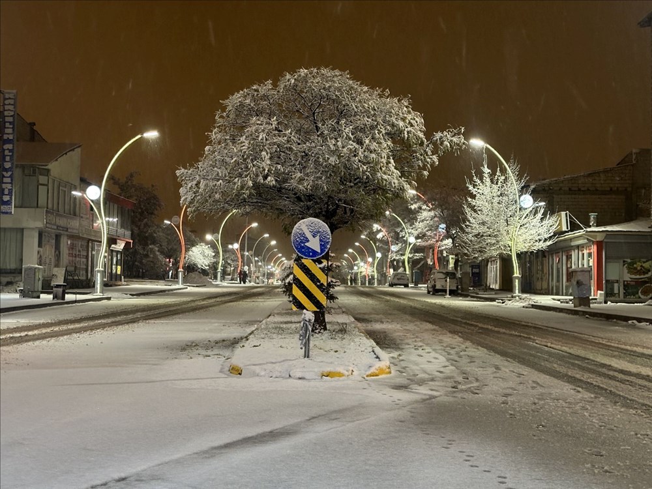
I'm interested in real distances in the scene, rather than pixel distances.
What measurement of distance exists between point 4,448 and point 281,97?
11.2 meters

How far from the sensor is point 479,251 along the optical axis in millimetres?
53656

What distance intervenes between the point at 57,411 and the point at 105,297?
97.2 ft

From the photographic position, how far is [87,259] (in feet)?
177

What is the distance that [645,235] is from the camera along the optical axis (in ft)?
123

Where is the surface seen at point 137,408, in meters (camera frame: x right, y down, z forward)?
(-2.00, 1.75, 7.32)

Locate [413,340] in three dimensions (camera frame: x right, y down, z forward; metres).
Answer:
(2.02, 2.21, 15.87)

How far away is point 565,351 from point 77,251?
146 ft

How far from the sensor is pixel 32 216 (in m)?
43.3

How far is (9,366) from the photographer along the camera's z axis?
1038 centimetres

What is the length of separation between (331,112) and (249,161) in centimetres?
234

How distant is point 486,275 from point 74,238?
37.2 m

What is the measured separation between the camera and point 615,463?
5.62 m

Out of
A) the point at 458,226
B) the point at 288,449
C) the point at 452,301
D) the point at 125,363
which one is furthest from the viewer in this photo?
the point at 458,226

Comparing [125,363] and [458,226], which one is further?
[458,226]

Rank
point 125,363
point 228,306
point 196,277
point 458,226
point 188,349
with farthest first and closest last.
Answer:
1. point 196,277
2. point 458,226
3. point 228,306
4. point 188,349
5. point 125,363

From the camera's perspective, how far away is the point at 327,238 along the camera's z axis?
11.7 meters

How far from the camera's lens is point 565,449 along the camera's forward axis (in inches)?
238

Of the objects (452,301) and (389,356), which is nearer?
(389,356)

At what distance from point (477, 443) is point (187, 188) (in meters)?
10.7

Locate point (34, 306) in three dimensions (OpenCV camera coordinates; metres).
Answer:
(-11.45, 2.45, 27.03)

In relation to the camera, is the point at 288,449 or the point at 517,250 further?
the point at 517,250

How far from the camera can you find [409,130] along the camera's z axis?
1521 centimetres
